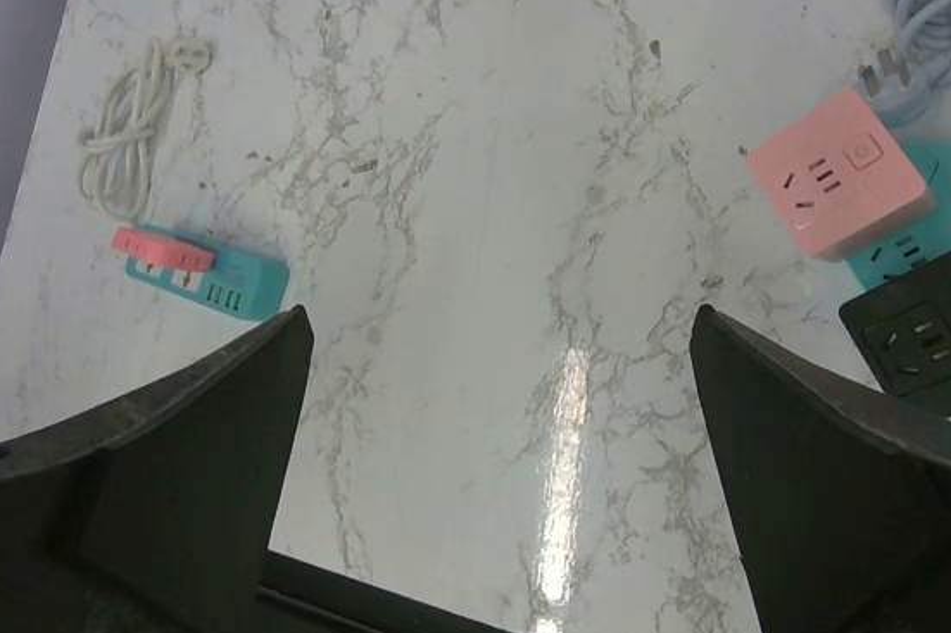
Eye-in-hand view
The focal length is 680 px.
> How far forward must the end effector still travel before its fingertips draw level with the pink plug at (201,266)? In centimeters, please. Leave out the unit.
24.4
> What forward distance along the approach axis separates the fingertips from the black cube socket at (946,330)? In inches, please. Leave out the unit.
2.5
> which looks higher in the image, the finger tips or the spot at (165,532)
The finger tips
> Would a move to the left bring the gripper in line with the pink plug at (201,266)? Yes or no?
Yes
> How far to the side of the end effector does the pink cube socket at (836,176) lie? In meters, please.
right 0.153
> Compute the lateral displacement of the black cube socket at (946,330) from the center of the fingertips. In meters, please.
right 0.181
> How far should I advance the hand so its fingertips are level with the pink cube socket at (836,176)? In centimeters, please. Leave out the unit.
13.7
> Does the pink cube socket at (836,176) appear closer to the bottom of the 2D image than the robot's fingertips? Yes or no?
No
